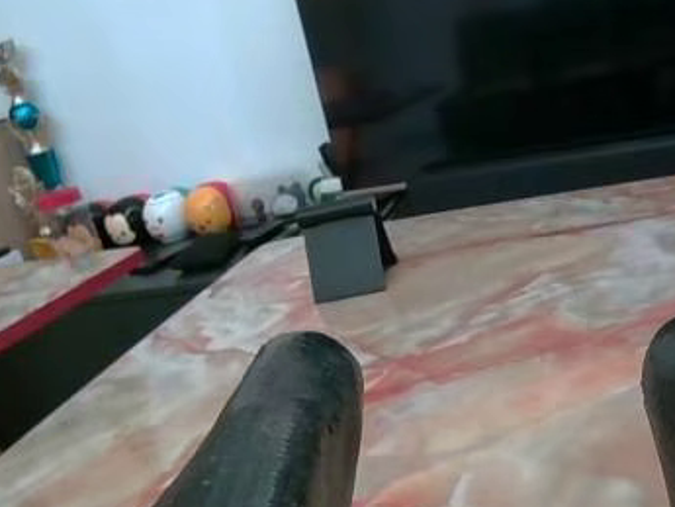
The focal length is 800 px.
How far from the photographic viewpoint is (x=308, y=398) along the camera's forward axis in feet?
0.290

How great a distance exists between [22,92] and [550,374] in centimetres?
177.9

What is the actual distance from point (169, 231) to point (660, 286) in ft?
4.680

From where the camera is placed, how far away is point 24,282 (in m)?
1.080

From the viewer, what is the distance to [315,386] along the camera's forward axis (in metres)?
0.092

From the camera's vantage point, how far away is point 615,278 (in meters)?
0.571

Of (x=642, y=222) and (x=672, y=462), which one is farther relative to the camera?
(x=642, y=222)

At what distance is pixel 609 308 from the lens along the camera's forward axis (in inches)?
20.61

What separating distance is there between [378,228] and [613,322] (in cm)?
25.8

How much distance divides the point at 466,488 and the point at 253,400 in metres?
0.306

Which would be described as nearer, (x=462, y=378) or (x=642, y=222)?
(x=462, y=378)

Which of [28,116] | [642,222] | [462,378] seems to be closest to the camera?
[462,378]

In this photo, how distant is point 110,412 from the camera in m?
0.587

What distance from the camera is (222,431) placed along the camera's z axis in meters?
0.082

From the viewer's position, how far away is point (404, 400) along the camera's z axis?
476 millimetres

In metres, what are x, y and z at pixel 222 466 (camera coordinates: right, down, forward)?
(-0.011, 0.020, 0.073)

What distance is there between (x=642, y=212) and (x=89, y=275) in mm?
687

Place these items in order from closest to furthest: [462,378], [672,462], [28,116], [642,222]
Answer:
[672,462] < [462,378] < [642,222] < [28,116]

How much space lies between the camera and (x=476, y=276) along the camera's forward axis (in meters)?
0.658

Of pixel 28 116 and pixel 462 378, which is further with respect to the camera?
pixel 28 116

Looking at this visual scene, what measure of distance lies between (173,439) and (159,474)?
4.2cm

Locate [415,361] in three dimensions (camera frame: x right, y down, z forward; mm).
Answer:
(53, 72, 526)

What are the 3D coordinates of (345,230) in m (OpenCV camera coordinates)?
(0.008, -0.020, 0.696)
